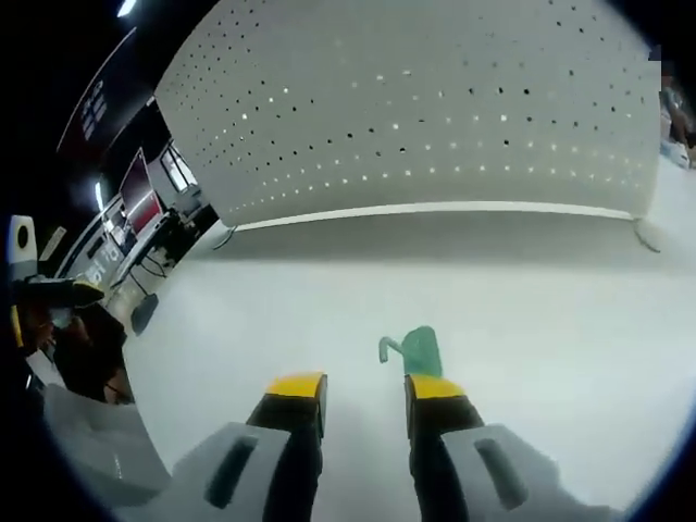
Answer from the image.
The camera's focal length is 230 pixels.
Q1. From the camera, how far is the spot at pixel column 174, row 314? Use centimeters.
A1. 28.4 centimeters

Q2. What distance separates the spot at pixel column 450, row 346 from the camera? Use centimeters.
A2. 13.5 centimeters

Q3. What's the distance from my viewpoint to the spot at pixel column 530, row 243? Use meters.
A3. 0.168 meters

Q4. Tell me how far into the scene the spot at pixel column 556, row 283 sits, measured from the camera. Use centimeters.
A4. 13.2 centimeters

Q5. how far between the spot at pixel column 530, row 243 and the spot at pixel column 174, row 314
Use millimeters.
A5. 491 millimeters

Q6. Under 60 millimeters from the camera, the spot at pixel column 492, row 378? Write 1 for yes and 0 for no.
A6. 0

